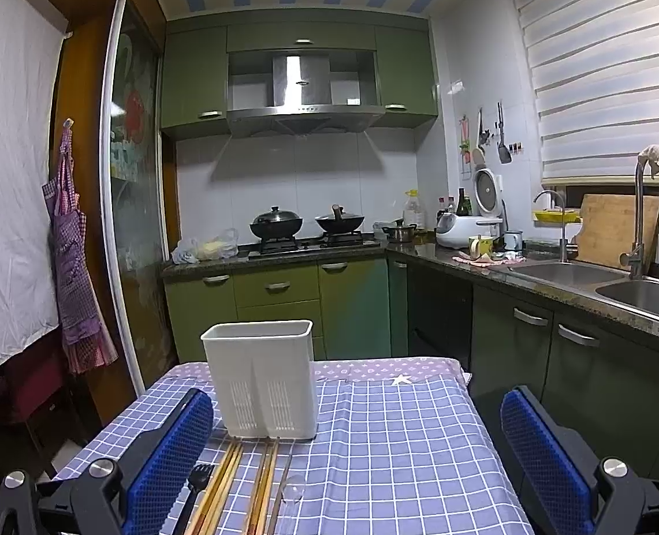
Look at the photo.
The black plastic fork at [187, 508] is at a depth of 0.32m.
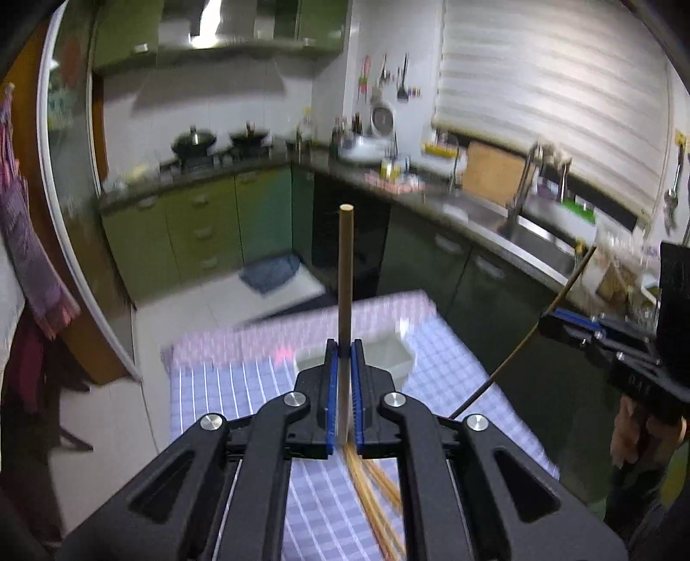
Point [234, 89] is at a depth of 1.51m.
